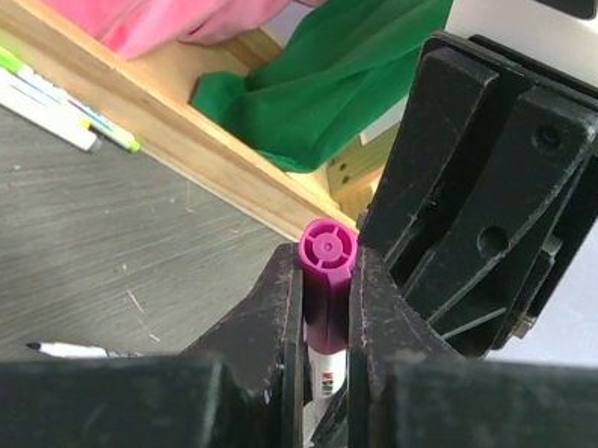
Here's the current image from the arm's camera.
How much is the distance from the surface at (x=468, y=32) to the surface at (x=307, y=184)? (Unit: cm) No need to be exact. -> 47 cm.
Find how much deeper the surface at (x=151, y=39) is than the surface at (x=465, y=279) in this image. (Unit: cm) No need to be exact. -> 31 cm.
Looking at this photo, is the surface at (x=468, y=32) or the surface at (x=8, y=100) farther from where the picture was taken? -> The surface at (x=8, y=100).
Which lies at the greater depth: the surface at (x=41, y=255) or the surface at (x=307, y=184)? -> The surface at (x=307, y=184).
